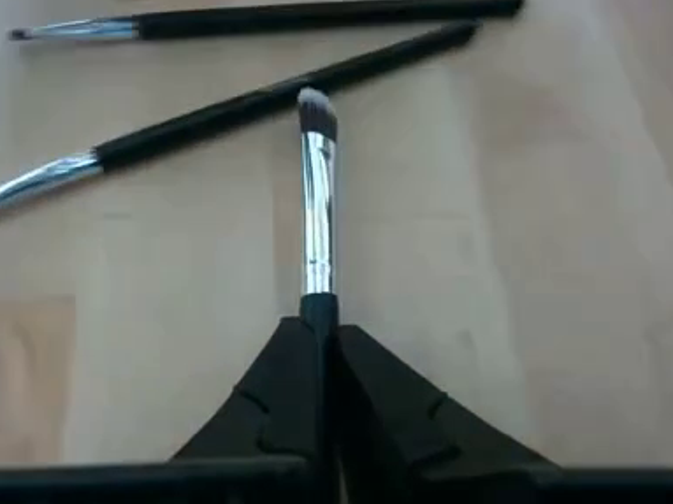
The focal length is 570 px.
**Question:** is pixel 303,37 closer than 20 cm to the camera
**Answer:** yes

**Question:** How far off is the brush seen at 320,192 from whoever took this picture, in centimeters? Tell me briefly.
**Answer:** The brush seen at 320,192 sits 12.0 cm from the camera.

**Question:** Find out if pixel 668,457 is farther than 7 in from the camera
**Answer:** no

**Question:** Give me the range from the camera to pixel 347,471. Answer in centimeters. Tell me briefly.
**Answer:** Pixel 347,471 has a depth from the camera of 8.8 cm.

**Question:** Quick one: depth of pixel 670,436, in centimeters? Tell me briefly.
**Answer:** The distance between the lens and pixel 670,436 is 10.4 cm.

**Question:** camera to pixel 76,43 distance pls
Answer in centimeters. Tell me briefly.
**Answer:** From the viewpoint of this photo, pixel 76,43 is 14.1 cm away.

